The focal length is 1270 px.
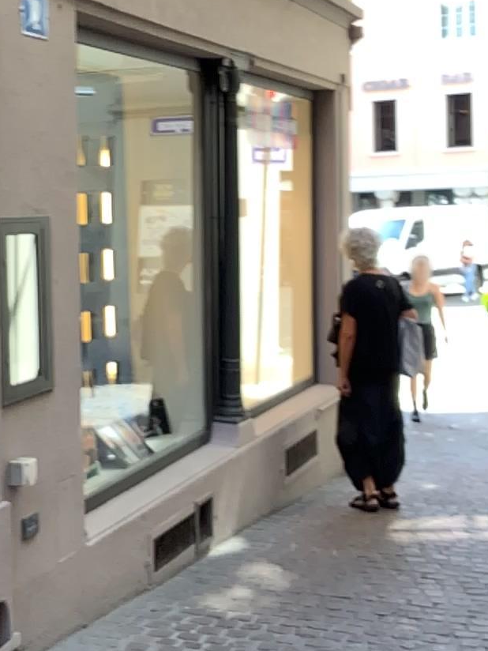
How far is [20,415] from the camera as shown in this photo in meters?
4.48

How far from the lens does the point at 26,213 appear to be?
4.51 m

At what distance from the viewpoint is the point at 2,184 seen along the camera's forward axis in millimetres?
4311

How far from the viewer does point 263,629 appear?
4.89m

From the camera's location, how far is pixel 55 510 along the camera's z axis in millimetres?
4691

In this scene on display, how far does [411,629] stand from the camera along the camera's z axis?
4960 mm
